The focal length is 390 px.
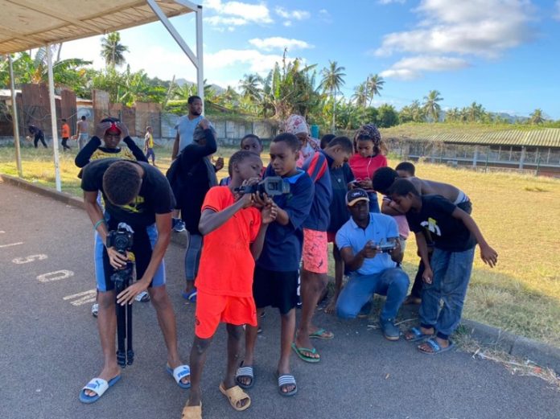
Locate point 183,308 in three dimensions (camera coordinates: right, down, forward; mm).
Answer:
(-932, 960, 3812)

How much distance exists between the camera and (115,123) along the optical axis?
3.63 m

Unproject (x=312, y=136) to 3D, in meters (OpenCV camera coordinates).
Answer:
(0.42, -0.94, 5.05)

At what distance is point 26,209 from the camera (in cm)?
754

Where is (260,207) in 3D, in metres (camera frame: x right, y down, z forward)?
(-0.11, -0.01, 2.25)

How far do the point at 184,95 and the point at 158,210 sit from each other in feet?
116

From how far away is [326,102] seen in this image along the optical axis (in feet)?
124

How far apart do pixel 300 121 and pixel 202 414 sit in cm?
254

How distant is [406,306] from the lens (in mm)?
3848

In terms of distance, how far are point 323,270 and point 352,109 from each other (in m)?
39.8

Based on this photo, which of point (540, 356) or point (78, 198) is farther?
point (78, 198)

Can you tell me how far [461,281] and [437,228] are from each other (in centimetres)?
48

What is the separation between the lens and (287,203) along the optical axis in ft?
8.52

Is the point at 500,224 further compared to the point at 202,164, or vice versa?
the point at 500,224

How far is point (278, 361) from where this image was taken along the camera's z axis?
9.64 ft

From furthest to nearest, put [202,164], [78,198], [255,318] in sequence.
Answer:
[78,198]
[202,164]
[255,318]

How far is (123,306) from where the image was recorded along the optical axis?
101 inches

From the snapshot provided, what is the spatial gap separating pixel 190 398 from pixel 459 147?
1395 inches

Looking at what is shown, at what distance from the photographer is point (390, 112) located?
56125 mm

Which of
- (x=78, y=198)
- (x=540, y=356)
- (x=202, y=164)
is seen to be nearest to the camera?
(x=540, y=356)

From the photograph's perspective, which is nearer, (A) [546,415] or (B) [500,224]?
(A) [546,415]

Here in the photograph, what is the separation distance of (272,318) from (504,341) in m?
1.98

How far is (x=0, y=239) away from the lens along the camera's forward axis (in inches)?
224
